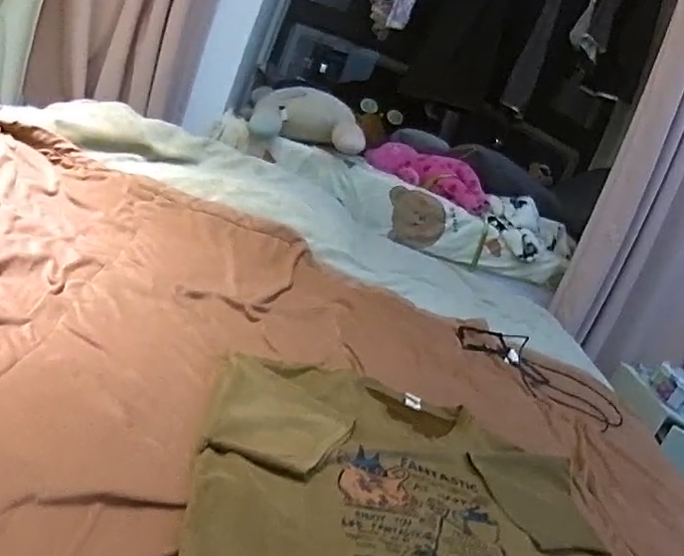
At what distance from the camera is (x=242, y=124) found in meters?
1.791

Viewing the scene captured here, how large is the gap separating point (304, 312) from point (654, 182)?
1.265 m

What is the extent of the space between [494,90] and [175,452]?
6.217ft

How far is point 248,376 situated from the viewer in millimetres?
703

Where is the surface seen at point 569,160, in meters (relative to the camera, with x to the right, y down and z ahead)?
(1.022, -0.575, 2.621)

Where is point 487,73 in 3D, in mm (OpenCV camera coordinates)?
(508, -726, 2002)

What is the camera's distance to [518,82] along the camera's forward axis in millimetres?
1962

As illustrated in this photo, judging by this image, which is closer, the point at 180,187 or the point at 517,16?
the point at 180,187

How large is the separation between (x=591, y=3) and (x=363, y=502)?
80.88 inches

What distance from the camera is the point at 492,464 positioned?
740 mm

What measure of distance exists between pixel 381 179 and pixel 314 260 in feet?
2.423

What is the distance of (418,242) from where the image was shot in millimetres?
1935

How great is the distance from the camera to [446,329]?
1.171 metres

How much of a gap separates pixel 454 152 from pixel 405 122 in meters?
0.319

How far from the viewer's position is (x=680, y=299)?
179.0 centimetres

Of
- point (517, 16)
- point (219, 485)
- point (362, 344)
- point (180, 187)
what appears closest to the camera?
point (219, 485)

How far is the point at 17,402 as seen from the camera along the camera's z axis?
49.3cm

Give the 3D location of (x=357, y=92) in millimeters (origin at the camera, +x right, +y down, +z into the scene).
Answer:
(81, -764, 2437)

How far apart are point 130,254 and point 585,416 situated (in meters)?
0.830

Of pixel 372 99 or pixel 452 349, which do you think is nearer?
pixel 452 349

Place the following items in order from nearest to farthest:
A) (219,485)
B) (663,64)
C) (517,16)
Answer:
1. (219,485)
2. (663,64)
3. (517,16)

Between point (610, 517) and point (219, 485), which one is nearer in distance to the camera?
point (219, 485)

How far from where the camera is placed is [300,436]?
2.072ft
